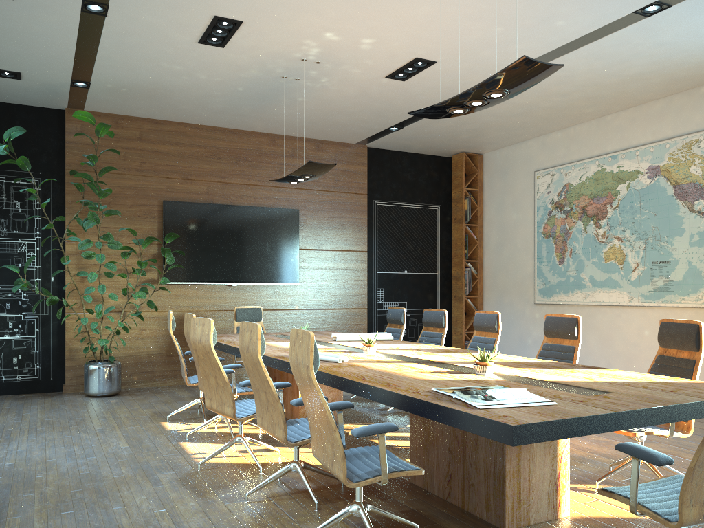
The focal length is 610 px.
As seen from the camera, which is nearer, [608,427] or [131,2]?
[608,427]

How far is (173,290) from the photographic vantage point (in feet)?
28.1

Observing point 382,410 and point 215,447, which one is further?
point 382,410

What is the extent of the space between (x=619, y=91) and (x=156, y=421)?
648 centimetres

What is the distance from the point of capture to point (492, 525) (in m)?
3.42

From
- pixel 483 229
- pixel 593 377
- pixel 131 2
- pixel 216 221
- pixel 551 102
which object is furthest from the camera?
pixel 483 229

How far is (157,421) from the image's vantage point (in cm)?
615

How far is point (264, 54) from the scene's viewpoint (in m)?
6.16

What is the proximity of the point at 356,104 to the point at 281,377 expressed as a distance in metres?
3.66

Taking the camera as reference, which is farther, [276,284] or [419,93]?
[276,284]

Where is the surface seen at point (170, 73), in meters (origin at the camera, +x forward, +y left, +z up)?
(6.71, 1.99, 2.40)

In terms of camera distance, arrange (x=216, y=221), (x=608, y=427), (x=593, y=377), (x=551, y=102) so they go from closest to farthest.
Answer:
(x=608, y=427) < (x=593, y=377) < (x=551, y=102) < (x=216, y=221)

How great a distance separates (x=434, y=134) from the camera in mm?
9277

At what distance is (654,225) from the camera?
7.62 meters

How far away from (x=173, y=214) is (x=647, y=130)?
6360mm

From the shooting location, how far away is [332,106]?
790 cm

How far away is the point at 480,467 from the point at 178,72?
534 centimetres

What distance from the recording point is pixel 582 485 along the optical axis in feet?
13.5

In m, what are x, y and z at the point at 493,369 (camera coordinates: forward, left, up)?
(3.83, -0.89, -0.49)

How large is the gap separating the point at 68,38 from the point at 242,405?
12.8ft

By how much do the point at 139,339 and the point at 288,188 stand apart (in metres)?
3.12

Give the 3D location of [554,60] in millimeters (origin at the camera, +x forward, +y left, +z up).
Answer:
(6309, -2098, 2403)

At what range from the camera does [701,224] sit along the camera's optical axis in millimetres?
7075
